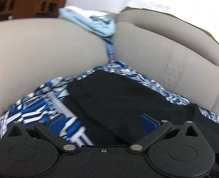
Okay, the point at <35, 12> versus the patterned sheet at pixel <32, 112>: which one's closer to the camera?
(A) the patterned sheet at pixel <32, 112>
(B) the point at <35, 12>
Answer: (A)
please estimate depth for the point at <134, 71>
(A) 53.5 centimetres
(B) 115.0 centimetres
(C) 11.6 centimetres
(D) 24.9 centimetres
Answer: (A)
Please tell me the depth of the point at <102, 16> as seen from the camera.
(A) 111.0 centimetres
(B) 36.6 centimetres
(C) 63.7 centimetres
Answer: (C)
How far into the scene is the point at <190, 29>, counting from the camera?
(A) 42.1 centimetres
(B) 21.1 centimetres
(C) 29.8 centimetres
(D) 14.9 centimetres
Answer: (A)
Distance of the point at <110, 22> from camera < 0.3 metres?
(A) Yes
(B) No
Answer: (B)
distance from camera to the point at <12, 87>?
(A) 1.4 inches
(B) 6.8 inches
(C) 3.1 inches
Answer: (B)
